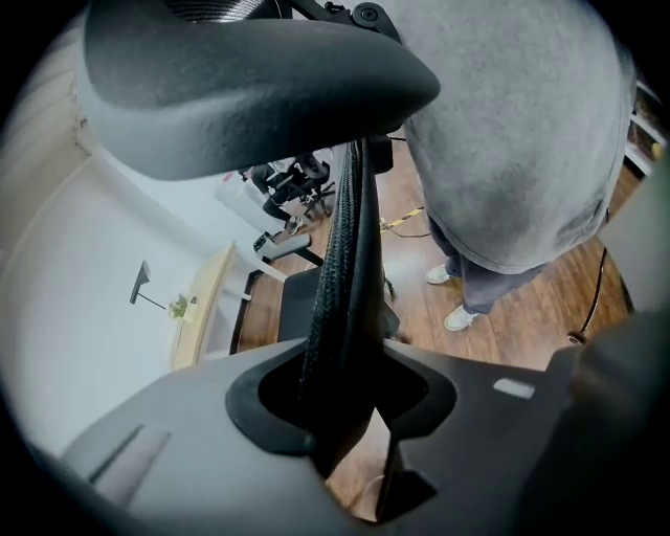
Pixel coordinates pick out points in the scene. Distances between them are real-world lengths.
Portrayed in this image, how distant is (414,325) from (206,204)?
2296 millimetres

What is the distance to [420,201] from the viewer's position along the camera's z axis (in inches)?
49.32

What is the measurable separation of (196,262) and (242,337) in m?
1.025

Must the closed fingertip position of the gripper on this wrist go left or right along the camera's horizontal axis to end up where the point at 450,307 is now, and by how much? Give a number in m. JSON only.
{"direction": "right", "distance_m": 0.635}

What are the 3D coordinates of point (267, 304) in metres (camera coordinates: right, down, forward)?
(-0.802, 0.478, 1.682)

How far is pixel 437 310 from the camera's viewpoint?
0.808 m

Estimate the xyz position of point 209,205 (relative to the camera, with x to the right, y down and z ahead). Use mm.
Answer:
(-1489, -658, 1488)

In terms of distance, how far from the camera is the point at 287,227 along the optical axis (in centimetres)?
228.7

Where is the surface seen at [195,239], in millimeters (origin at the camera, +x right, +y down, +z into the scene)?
(-1602, -258, 1413)

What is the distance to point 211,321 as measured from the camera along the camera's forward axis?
0.723m

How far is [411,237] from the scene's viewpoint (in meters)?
1.127

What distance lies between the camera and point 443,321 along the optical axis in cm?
76.2

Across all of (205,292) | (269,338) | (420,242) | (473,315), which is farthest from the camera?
(269,338)

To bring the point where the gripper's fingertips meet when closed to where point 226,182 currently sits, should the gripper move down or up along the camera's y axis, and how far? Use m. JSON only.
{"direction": "up", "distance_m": 1.075}

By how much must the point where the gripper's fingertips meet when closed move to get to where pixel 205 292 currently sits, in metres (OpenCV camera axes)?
(-0.849, 0.140, 0.716)

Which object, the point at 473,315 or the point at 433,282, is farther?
the point at 433,282

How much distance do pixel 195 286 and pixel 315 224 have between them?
4.678ft

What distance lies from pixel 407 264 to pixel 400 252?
113 mm

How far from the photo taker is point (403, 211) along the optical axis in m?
1.281

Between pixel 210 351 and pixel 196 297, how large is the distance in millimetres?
823

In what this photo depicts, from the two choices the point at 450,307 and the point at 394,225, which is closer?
the point at 450,307

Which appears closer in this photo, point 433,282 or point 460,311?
point 460,311

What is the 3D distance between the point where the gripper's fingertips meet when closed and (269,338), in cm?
165.1

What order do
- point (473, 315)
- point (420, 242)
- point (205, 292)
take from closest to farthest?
point (473, 315) → point (205, 292) → point (420, 242)

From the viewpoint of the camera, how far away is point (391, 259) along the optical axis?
112.9 centimetres

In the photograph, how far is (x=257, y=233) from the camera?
81.03 inches

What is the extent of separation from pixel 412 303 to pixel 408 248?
1.328ft
